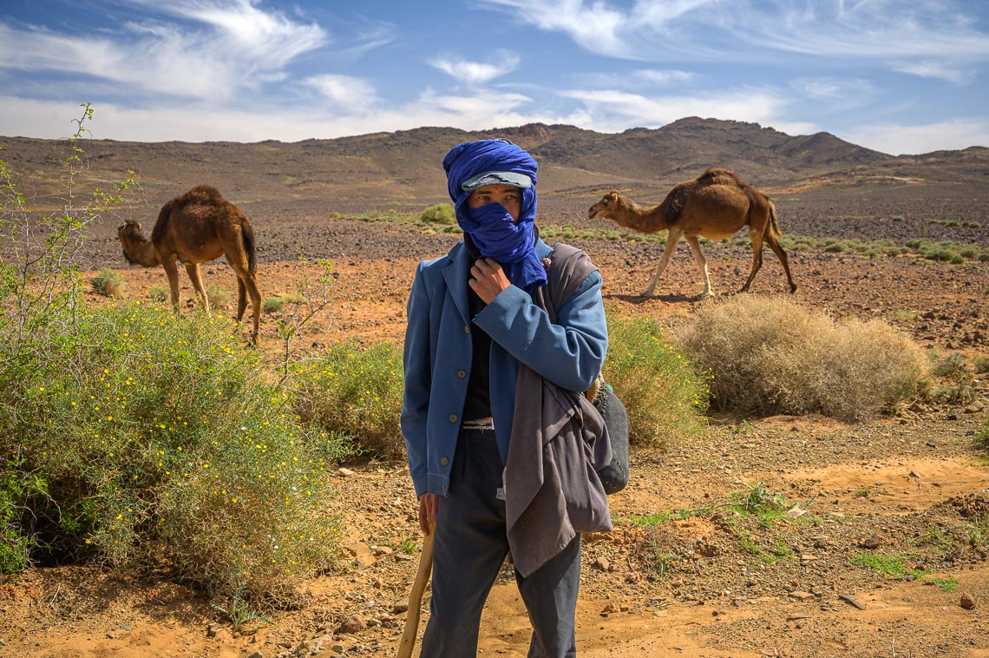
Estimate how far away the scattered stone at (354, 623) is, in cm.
384.4
